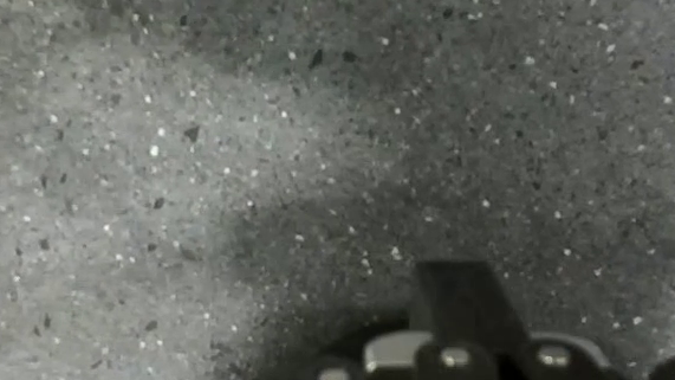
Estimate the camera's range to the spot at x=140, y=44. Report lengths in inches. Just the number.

9.9

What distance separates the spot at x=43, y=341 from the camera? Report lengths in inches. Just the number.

11.5

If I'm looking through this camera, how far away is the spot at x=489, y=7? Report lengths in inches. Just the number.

9.8

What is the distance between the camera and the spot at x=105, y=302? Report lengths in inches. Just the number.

11.3

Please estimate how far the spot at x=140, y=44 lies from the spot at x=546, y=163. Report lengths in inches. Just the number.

5.0

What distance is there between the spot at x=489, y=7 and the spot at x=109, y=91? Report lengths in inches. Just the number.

4.5

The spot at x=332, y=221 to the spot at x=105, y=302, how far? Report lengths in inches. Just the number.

3.2

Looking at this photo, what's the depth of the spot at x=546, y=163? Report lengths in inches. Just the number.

10.5

